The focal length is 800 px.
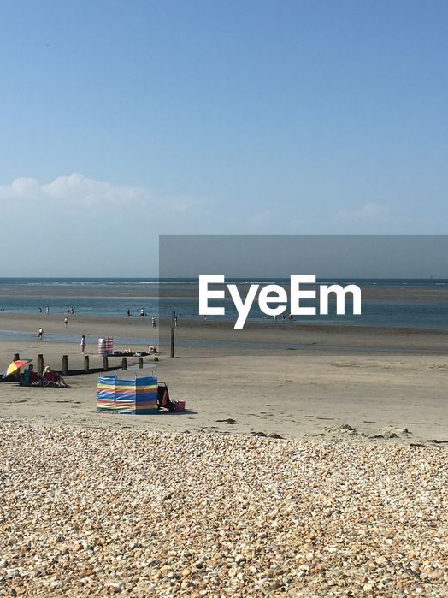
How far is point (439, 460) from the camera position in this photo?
54.2ft

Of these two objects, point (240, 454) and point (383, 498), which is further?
point (240, 454)

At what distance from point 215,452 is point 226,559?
7.43 metres

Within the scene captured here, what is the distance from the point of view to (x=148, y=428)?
2131cm

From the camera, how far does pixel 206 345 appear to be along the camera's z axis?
51.5 metres

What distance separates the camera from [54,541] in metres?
11.1

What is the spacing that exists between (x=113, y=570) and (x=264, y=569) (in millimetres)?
1865

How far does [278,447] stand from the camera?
18.0 m

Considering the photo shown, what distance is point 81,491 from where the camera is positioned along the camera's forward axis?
14.0m

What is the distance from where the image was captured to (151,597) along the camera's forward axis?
9027 millimetres

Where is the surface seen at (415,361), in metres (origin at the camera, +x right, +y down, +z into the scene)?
(10.04, 3.31, 41.26)

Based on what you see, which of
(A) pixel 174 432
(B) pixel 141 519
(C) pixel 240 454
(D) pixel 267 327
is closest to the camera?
(B) pixel 141 519

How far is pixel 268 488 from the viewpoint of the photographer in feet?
46.0

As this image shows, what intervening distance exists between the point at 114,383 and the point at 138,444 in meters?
6.09

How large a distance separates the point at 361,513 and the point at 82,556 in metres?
4.35

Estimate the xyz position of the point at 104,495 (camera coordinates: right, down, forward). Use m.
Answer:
(-2.00, 3.33, 13.67)

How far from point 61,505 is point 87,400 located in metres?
13.9

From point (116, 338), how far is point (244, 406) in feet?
114

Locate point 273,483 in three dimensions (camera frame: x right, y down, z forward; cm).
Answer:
(90, 336, 1443)

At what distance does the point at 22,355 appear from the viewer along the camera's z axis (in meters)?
44.1

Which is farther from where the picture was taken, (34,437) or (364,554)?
(34,437)

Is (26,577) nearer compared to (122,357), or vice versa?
(26,577)

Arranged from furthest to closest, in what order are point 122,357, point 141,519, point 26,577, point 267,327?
point 267,327, point 122,357, point 141,519, point 26,577
